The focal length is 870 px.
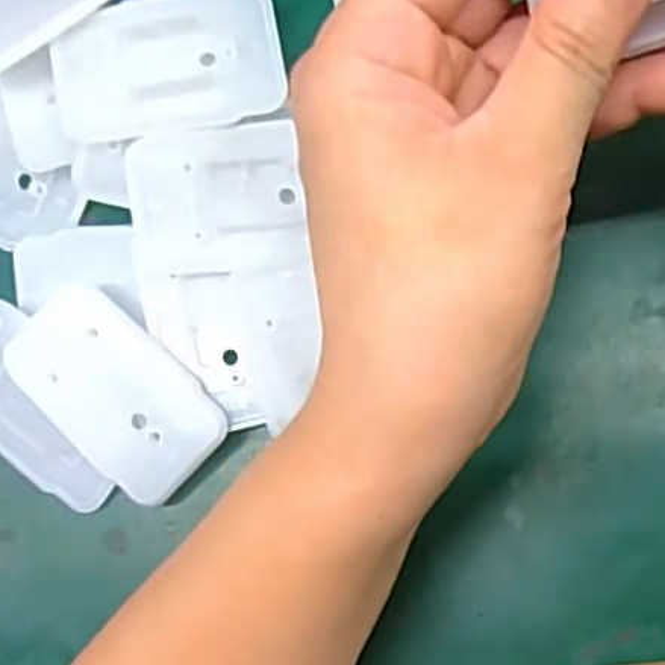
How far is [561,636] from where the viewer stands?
25.7 centimetres

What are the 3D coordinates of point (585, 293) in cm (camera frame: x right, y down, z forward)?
(8.1, -1.2, 27.2)

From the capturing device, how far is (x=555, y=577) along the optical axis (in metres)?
0.261

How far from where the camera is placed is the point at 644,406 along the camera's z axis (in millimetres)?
260

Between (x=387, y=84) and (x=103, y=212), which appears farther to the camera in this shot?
(x=103, y=212)

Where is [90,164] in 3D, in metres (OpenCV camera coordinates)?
(-0.073, -0.050, 0.305)

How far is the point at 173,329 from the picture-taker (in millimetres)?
295

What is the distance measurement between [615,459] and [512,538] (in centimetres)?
4.1

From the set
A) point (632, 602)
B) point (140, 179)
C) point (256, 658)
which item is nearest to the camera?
point (256, 658)

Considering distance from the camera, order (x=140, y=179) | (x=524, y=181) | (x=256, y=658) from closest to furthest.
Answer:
(x=524, y=181)
(x=256, y=658)
(x=140, y=179)

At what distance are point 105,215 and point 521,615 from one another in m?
0.193

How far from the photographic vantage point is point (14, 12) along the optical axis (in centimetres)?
32.3

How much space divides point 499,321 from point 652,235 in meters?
0.125

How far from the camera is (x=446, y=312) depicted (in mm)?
167

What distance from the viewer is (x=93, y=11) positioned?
0.308 meters

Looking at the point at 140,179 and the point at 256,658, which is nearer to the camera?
the point at 256,658

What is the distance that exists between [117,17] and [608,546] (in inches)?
8.81

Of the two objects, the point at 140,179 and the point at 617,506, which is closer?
the point at 617,506

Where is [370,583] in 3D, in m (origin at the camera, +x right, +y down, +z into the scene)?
(0.009, 0.060, 0.203)

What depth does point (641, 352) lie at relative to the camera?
26.3 cm

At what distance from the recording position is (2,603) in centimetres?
31.5

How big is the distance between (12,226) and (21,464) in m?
0.079
